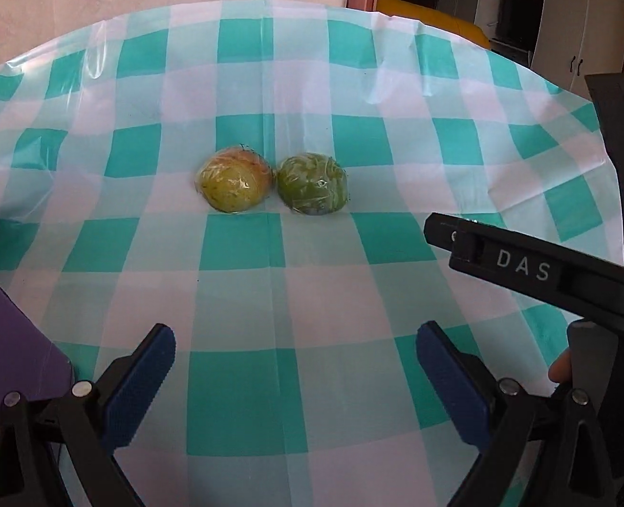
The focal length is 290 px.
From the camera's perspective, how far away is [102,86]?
0.218 meters

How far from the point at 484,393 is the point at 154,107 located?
0.326 m

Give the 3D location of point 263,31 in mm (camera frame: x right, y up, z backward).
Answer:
(-47, 225, -235)

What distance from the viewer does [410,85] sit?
279 millimetres

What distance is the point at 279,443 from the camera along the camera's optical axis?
11.6 centimetres

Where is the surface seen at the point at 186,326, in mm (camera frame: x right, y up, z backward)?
(-71, -42, -153)

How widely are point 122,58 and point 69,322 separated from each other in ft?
0.892

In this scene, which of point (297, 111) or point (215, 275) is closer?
point (215, 275)

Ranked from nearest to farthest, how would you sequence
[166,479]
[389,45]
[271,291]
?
[166,479] → [271,291] → [389,45]

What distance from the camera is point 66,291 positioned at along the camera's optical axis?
151mm

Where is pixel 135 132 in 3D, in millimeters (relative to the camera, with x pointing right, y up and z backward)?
(-177, 122, -239)

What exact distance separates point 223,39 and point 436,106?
0.242m

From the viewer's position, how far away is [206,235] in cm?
20.4

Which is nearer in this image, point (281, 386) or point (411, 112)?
point (281, 386)

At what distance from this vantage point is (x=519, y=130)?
0.922ft

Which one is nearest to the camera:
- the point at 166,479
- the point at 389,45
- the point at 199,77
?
the point at 166,479

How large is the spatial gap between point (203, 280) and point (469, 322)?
177 mm

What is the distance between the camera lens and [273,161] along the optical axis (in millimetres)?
264

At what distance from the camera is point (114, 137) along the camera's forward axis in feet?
0.771

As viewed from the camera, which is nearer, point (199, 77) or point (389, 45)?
point (199, 77)

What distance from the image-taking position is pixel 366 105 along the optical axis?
0.275 m

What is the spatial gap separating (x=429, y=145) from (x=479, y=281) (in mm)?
155
